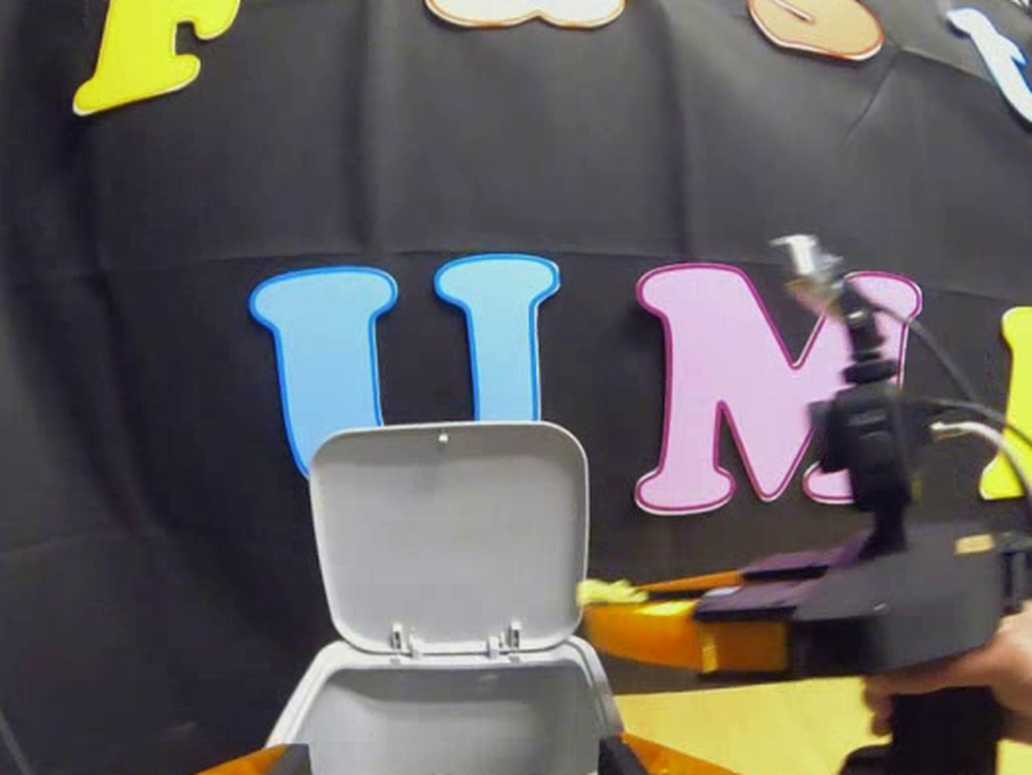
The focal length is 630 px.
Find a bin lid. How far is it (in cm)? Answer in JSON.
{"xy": [445, 498], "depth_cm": 44.3}
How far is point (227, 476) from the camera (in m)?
0.738
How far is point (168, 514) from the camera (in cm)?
76.7
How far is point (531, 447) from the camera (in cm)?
42.1
